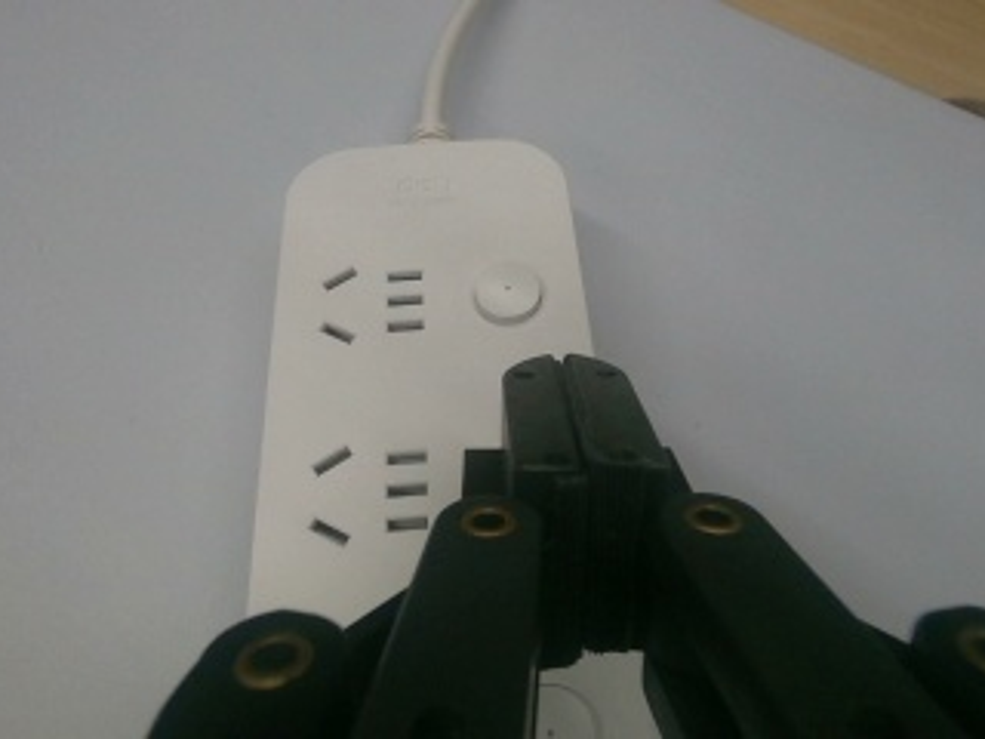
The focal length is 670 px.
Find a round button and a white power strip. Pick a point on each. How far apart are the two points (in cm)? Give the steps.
Round button: pixel (506, 294), depth ≈ 14.3 cm
White power strip: pixel (429, 269), depth ≈ 14.8 cm
Difference in the image plane ≈ 1.8 cm
Depth difference = 14.8 - 14.3 = 0.5 cm
Straight-line distance = sqrt(difference in the image plane^2 + depth difference^2) = sqrt(1.8^2 + 0.5^2) = 1.9 cm
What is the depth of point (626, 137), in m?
0.21
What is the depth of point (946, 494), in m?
0.16
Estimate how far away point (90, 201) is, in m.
0.20
